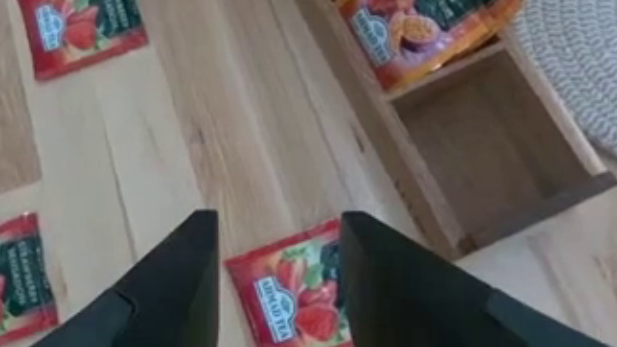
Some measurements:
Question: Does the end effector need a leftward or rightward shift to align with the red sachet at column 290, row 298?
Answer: Right.

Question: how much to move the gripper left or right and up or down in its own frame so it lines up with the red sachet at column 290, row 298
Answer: Right by 2.6cm, down by 14.2cm.

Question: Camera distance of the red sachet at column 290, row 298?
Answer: 32.3cm.

